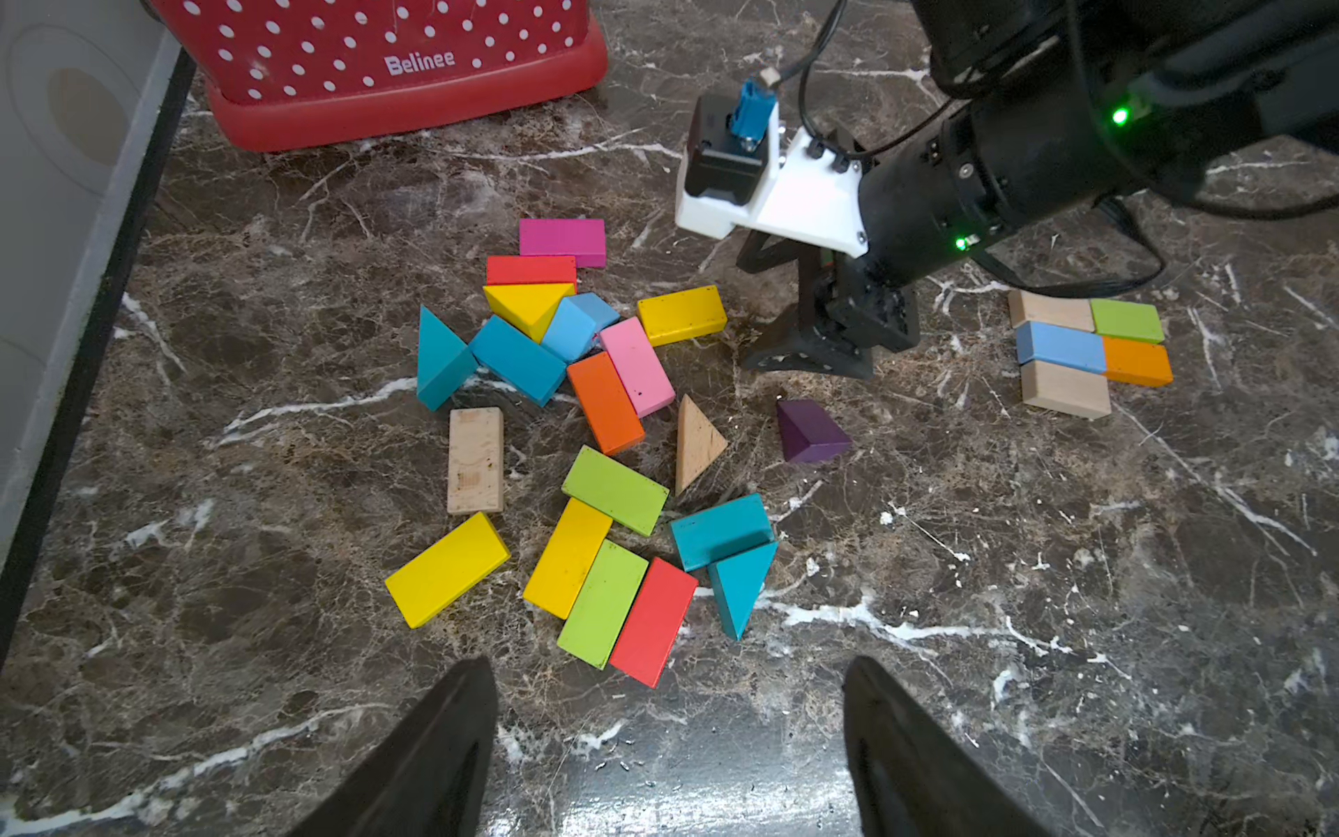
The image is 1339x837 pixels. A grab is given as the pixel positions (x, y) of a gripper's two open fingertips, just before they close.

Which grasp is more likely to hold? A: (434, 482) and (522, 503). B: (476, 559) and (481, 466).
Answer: A

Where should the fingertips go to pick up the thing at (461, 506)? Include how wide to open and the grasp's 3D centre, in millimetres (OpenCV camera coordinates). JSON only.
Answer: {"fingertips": [[412, 520], [541, 519]], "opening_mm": 75, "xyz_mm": [-112, 58, 284]}

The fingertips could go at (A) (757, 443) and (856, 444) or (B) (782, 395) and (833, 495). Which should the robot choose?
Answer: A

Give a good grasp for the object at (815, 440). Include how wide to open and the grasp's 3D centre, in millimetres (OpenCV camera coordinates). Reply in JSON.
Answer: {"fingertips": [[769, 455], [842, 413]], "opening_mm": 62, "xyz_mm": [97, 10, 317]}

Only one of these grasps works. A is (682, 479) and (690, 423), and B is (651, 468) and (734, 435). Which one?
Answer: B

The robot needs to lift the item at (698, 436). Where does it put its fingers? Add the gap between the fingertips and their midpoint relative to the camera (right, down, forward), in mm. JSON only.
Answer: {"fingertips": [[660, 448], [734, 451]], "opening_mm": 49, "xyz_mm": [22, 20, 308]}

